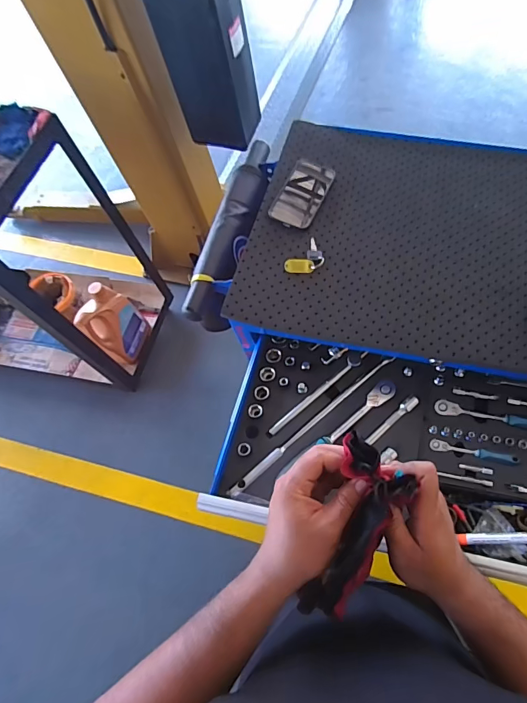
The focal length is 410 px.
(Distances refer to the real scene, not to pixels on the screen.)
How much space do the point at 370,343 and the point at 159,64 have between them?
1.143 meters

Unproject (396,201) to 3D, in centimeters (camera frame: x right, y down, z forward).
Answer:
(25.0, -26.9, 72.5)

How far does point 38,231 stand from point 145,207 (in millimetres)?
983

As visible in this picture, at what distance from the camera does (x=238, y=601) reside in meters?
0.344

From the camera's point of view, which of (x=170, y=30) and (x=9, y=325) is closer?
(x=170, y=30)

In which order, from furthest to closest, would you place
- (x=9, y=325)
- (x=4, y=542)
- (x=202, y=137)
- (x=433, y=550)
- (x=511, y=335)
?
(x=9, y=325) > (x=4, y=542) > (x=202, y=137) > (x=511, y=335) > (x=433, y=550)

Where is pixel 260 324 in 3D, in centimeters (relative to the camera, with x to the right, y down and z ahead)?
(0.5, -3.9, 64.5)

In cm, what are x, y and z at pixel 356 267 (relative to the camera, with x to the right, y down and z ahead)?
(16.4, -13.8, 67.1)

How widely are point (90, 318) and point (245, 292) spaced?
43.80 inches

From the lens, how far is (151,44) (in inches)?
49.35

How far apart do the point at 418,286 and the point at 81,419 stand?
158.4 cm

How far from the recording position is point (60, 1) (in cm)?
132.9

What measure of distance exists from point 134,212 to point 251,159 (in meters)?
1.442

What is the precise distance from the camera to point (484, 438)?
0.568 metres

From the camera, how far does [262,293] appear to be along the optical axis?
26.28 inches

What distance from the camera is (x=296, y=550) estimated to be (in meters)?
0.337

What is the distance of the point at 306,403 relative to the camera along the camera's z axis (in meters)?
0.659

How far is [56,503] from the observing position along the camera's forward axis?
66.11 inches

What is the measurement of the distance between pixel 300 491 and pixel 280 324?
329mm

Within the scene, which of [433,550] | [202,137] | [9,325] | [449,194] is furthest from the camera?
[9,325]

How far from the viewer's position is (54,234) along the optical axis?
2.490 metres

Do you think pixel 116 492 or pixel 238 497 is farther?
pixel 116 492

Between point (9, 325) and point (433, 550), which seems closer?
point (433, 550)
